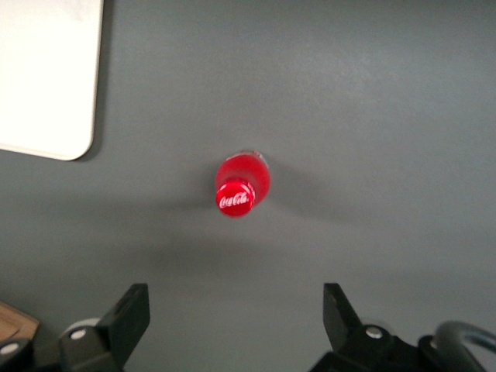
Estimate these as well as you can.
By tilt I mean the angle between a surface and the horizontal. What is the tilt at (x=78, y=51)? around 2 deg
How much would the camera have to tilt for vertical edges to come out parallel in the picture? around 80 deg
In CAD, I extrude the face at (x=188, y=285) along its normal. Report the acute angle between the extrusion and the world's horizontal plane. around 90 deg
